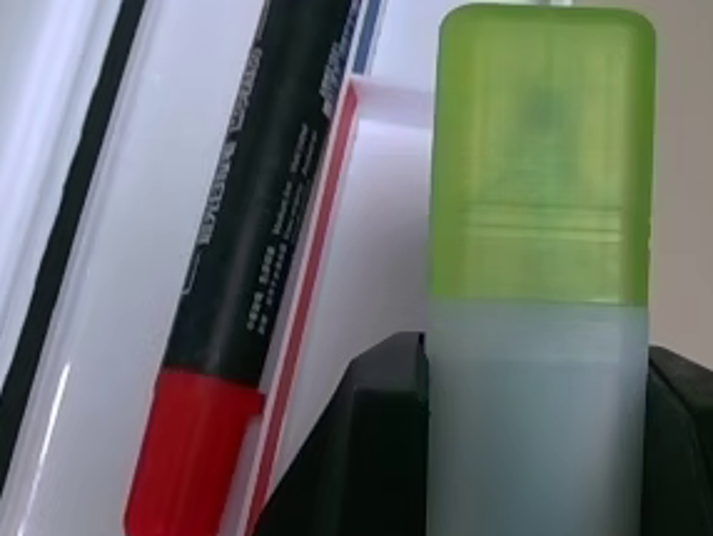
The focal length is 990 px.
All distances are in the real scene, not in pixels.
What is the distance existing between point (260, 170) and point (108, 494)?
0.06 metres

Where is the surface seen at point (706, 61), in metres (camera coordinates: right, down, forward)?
(0.073, -0.043, 0.203)

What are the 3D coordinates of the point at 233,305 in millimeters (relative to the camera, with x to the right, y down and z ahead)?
(-21, 7, 173)

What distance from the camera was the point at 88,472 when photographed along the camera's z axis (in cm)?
18.0

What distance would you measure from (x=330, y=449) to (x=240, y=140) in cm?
9.9

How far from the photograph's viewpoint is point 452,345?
0.349 ft

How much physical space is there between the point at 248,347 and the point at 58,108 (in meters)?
0.06

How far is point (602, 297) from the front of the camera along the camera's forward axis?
104 millimetres

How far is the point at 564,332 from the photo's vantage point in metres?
0.10

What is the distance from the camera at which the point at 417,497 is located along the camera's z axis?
3.42 inches

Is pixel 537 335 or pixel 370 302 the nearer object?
pixel 537 335

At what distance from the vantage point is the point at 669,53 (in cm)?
20.4

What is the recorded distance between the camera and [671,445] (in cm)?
9.8

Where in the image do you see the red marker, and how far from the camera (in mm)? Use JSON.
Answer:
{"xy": [238, 322], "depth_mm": 173}

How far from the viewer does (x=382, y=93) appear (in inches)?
7.66

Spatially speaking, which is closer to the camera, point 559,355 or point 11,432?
point 559,355
